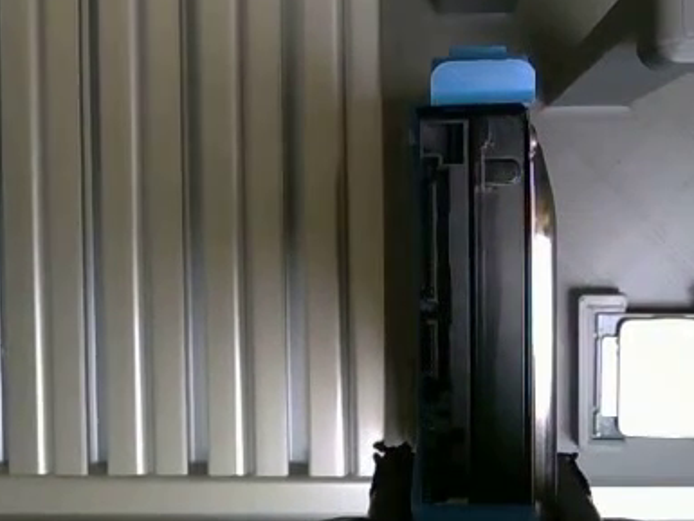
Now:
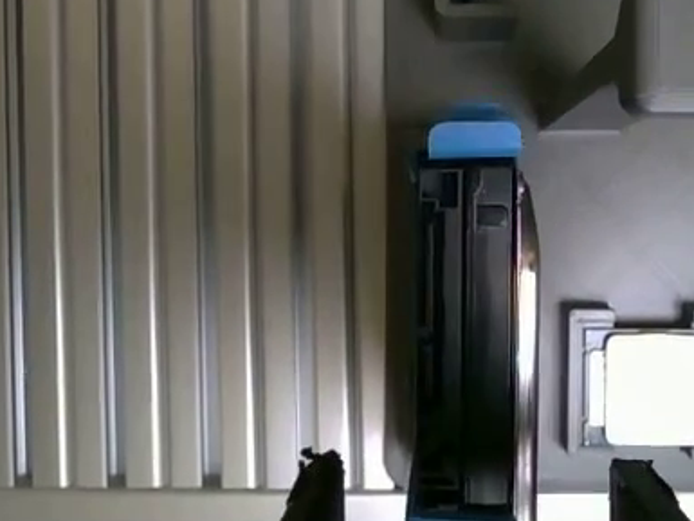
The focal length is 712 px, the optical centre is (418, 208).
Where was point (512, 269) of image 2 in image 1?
[526, 231]
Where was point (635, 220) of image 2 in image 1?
[647, 200]
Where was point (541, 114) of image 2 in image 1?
[546, 89]
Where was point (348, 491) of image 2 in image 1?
[348, 490]
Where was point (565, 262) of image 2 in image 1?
[573, 246]
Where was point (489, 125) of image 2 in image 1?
[498, 64]
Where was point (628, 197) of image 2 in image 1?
[639, 176]
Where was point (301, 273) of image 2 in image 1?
[296, 260]
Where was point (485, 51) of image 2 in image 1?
[487, 24]
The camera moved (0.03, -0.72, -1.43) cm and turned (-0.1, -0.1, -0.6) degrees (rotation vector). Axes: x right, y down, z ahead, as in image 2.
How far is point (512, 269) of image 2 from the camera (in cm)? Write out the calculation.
In image 1: (526, 231)
Lens distortion: small
Corrected for the turn = (526, 231) rotated by (0.1, 0.1, 0.6) degrees = (527, 231)
Parallax in y = 231 - 269 = -38 px
Pixels from centre = 231 - 208 = 23 px
Depth = (focal length * move down - pixels from centre * move ahead) / parallax = (712 * (-0.72) - 23 * (-1.43)) / (-38) = (-512.64 - (-32.89)) / (-38) = -479.75 / (-38) = 12.6 cm
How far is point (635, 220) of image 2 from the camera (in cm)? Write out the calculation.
In image 1: (647, 200)
Lens distortion: small
Corrected for the turn = (647, 200) rotated by (0.1, 0.1, 0.6) degrees = (648, 201)
Parallax in y = 201 - 220 = -19 px
Pixels from centre = 201 - 208 = -7 px
Depth = (focal length * move down - pixels from centre * move ahead) / parallax = (712 * (-0.72) - (-7) * (-1.43)) / (-19) = (-512.64 - 10.01) / (-19) = -522.65 / (-19) = 27.5 cm
